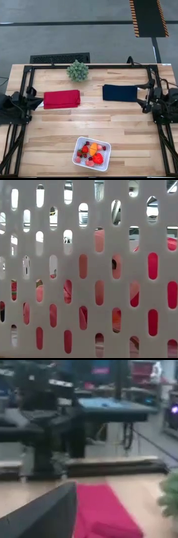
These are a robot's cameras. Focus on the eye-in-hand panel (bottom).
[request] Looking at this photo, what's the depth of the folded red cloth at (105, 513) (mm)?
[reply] 576 millimeters
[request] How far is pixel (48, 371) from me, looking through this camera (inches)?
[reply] 23.5 inches
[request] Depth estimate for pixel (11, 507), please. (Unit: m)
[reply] 0.636 meters
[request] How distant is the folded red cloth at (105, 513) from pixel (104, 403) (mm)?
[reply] 870 millimeters
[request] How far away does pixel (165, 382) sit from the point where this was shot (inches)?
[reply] 184.8 inches
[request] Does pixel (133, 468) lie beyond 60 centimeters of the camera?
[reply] yes
